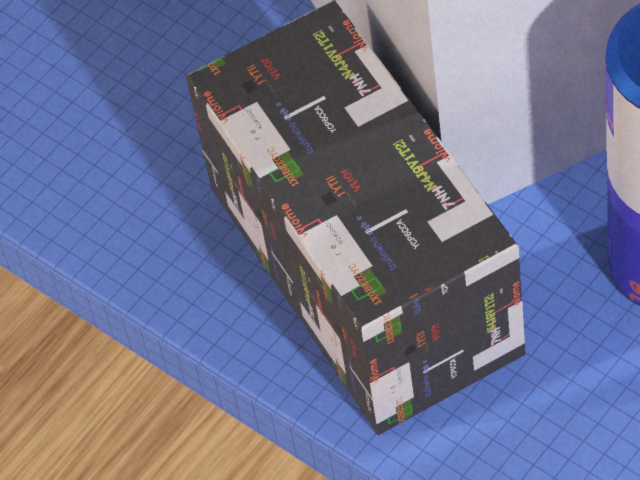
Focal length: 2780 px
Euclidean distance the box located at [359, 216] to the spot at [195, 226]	0.114m
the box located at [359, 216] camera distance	0.970m
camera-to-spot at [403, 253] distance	0.960m
